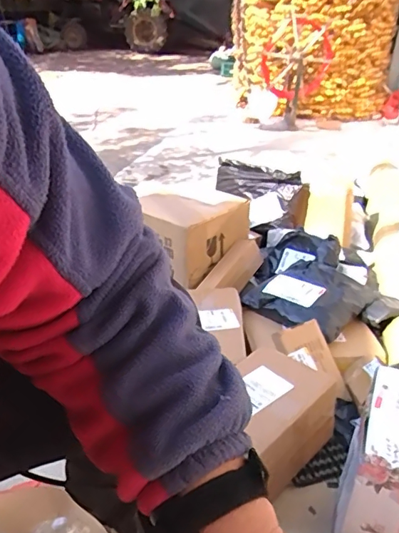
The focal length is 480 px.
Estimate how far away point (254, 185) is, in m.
1.522
